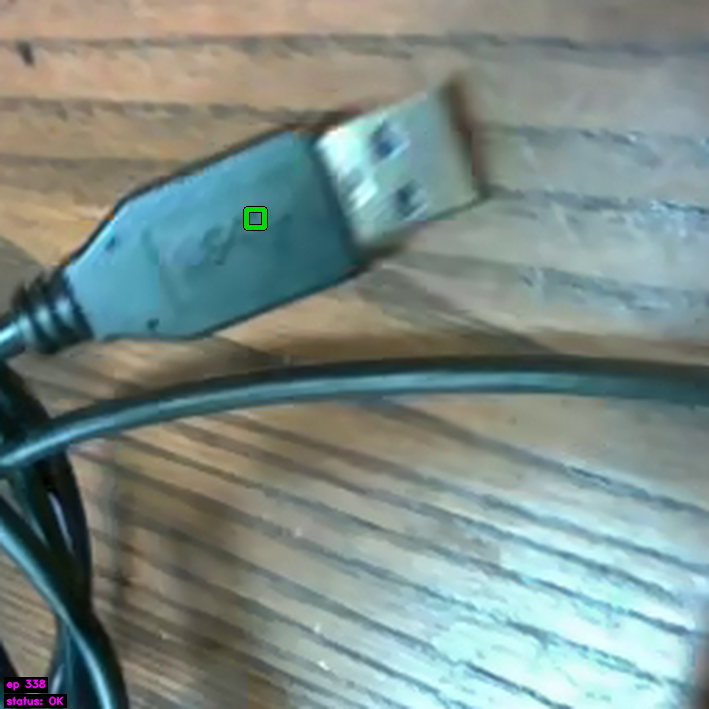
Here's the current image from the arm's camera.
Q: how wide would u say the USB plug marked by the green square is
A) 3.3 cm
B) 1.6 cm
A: B)
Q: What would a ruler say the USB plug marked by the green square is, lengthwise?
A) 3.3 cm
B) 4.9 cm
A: B)
